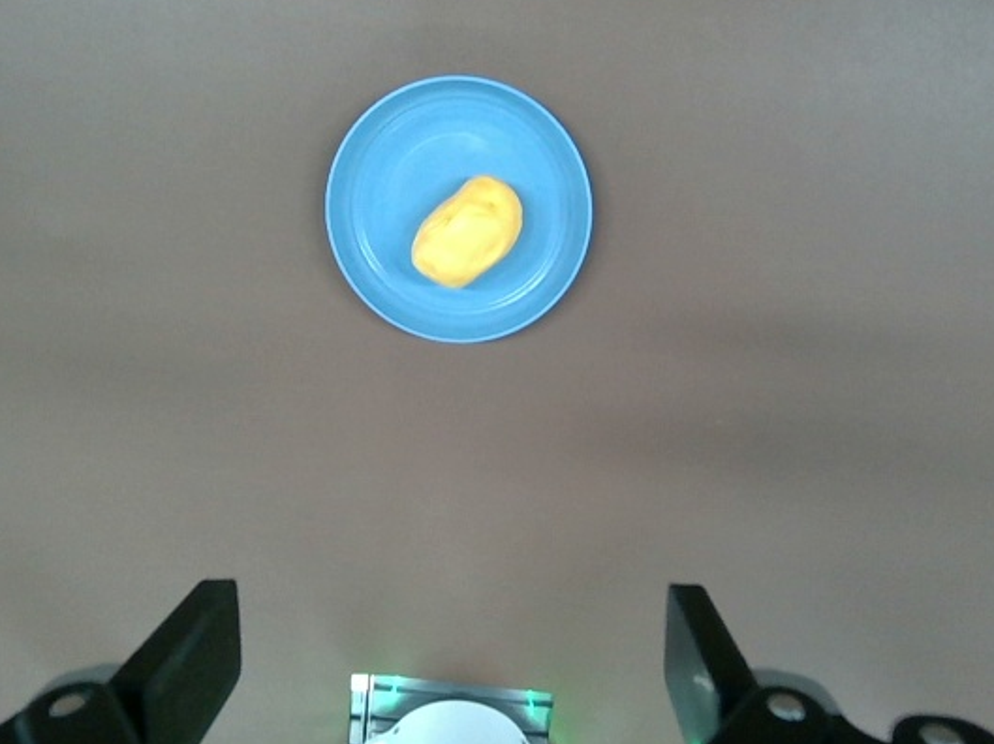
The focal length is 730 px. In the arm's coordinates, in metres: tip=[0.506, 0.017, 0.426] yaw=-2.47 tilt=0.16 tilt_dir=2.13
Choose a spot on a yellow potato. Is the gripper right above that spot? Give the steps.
Yellow potato: at (472, 230)
Going straight down, the gripper lands at: (497, 266)
Error right in the image: about -0.016 m
Error up in the image: about 0.034 m
Image right, in the arm's axes = (cos(yaw), sin(yaw)) = (cos(-2.47), sin(-2.47)) = (-0.783, -0.622)
Image up, in the arm's axes = (-sin(yaw), cos(yaw)) = (0.622, -0.783)
Move = error right * image right + error up * image up = -0.016 * (-0.783, -0.622) + 0.034 * (0.622, -0.783) = (0.034, -0.017) m
Goal = tip + move = (0.506, 0.017) + (0.034, -0.017) = (0.540, 0.000) m
Length of the move = sqrt(0.034^2 + (-0.017)^2) = 0.038 m
Lined up (within 0.02 m)? 0.038 >= 0.02, so no
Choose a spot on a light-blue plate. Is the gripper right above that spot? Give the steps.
Light-blue plate: at (442, 130)
Going straight down, the gripper lands at: (497, 266)
Error right in the image: about -0.039 m
Error up in the image: about 0.104 m
Image right, in the arm's axes = (cos(yaw), sin(yaw)) = (cos(-2.47), sin(-2.47)) = (-0.783, -0.622)
Image up, in the arm's axes = (-sin(yaw), cos(yaw)) = (0.622, -0.783)
Move = error right * image right + error up * image up = -0.039 * (-0.783, -0.622) + 0.104 * (0.622, -0.783) = (0.095, -0.057) m
Goal = tip + move = (0.506, 0.017) + (0.095, -0.057) = (0.601, -0.040) m
Length of the move = sqrt(0.095^2 + (-0.057)^2) = 0.111 m
Lined up (within 0.02 m)? 0.111 >= 0.02, so no
